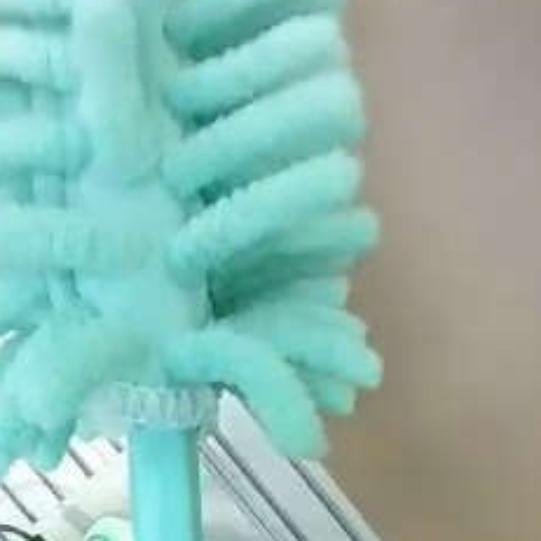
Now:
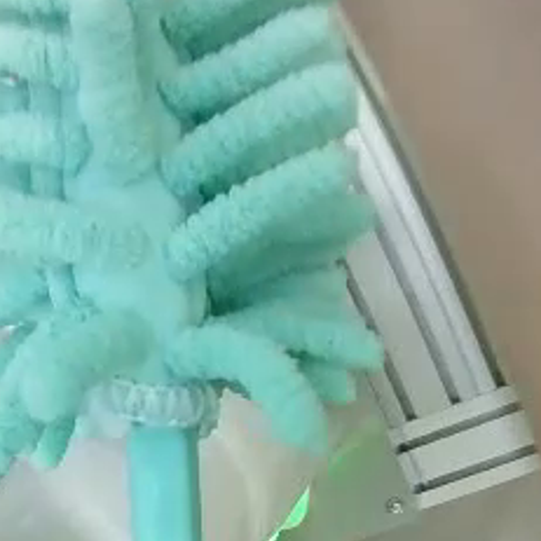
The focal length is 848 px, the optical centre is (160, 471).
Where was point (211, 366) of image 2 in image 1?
moved
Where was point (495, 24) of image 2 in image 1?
hidden
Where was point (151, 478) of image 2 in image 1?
moved
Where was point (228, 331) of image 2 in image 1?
moved
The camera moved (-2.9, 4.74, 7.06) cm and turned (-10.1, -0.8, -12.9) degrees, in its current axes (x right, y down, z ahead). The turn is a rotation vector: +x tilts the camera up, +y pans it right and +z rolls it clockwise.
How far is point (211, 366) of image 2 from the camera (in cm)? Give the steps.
In image 1: it moved, so can't triangulate
Estimated depth ≈ 10.5 cm
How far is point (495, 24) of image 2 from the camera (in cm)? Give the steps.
In image 1: hidden, so can't triangulate
Estimated depth ≈ 28.5 cm
